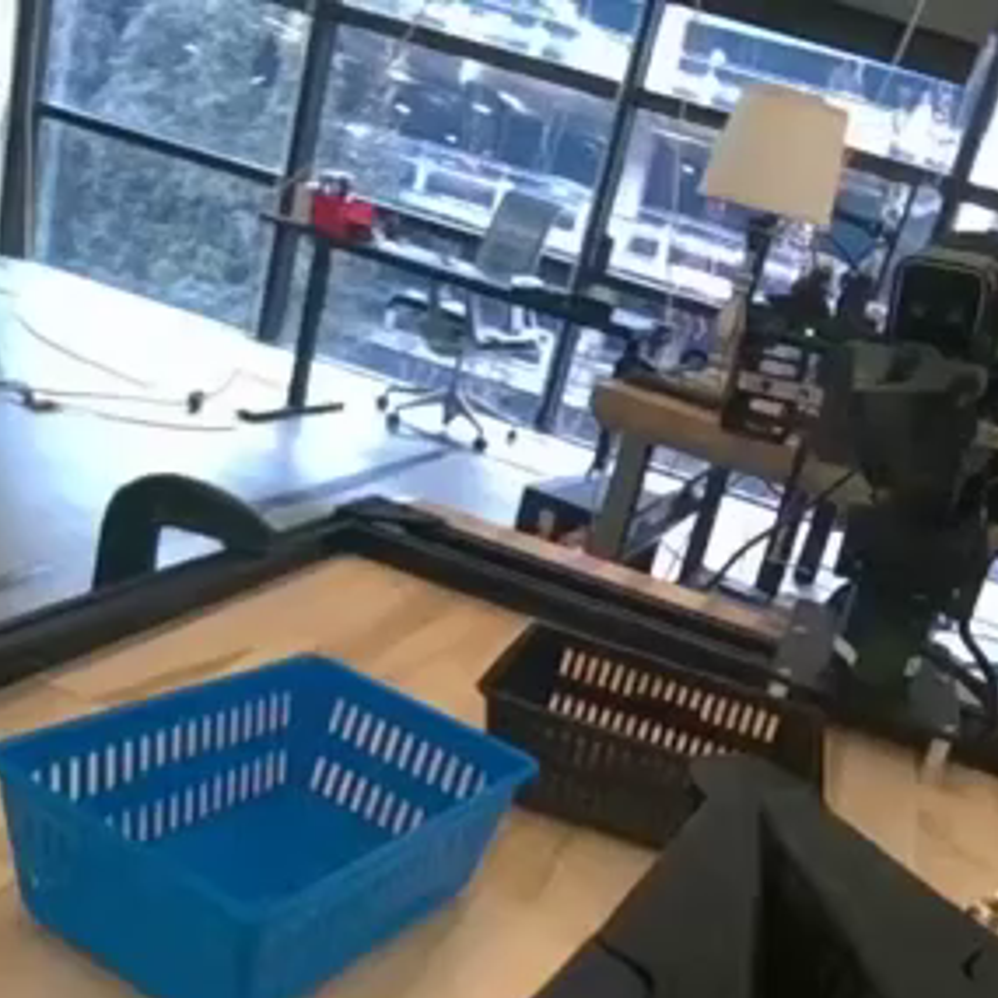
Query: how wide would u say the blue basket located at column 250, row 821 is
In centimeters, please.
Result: 16.5 centimeters
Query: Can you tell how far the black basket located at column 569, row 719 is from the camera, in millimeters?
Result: 483 millimeters
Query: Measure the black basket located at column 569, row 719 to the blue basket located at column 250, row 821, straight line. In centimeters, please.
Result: 13.3 centimeters
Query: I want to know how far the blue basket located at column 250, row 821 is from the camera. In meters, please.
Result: 0.429 meters
